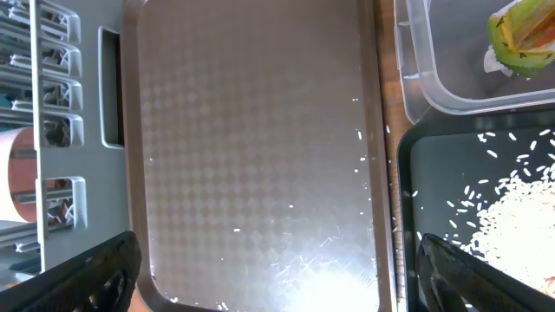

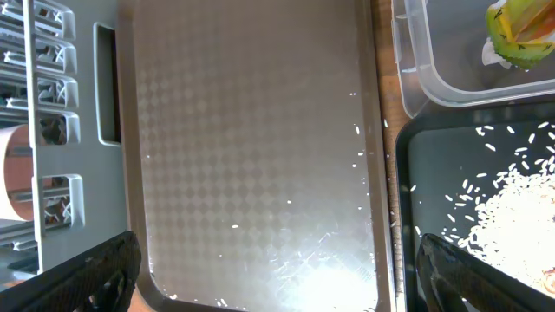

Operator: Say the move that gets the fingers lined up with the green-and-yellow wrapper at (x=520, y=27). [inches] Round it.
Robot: Right by 6 in / up by 3 in.
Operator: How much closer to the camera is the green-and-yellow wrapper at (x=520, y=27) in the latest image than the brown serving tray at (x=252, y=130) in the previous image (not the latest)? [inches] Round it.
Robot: 5 in.
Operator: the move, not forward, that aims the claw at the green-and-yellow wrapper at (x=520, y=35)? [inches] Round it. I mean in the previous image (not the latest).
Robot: Right by 6 in / up by 3 in.
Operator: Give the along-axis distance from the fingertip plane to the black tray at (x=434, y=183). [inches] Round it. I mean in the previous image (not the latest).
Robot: About 5 in.
